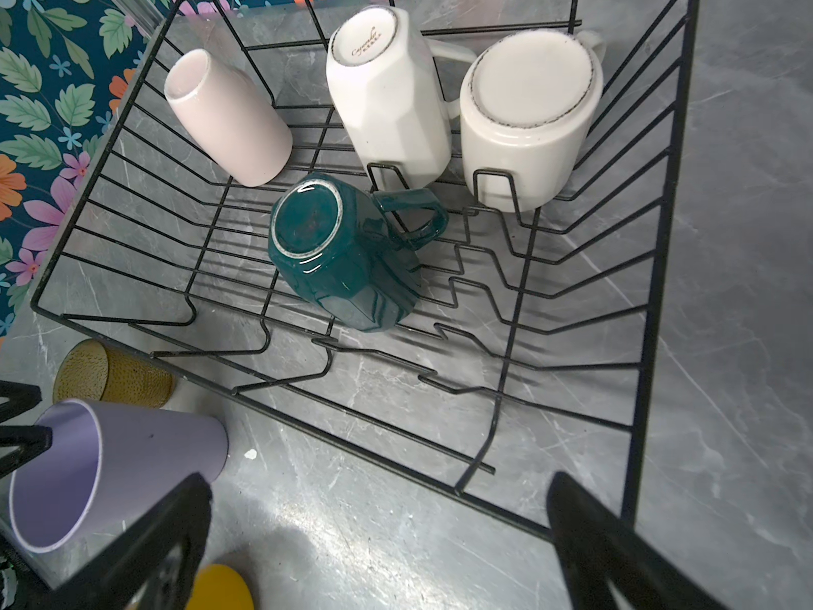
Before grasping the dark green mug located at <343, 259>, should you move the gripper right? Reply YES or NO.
NO.
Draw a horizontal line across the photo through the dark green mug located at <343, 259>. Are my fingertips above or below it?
In the photo, the fingertips are below the dark green mug located at <343, 259>.
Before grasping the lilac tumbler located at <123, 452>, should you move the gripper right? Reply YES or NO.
NO.
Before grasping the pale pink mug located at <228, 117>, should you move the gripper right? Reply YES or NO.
NO.
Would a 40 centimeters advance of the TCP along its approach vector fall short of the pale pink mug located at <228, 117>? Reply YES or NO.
NO.
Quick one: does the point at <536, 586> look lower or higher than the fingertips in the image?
The point at <536, 586> is lower in the image.
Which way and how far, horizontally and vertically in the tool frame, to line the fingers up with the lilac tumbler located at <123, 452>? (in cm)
It's 17 centimeters to the left and 10 centimeters down.
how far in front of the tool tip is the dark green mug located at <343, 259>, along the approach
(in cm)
12 centimeters ahead.
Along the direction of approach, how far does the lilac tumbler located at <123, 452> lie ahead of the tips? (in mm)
Around 99 millimeters to go.
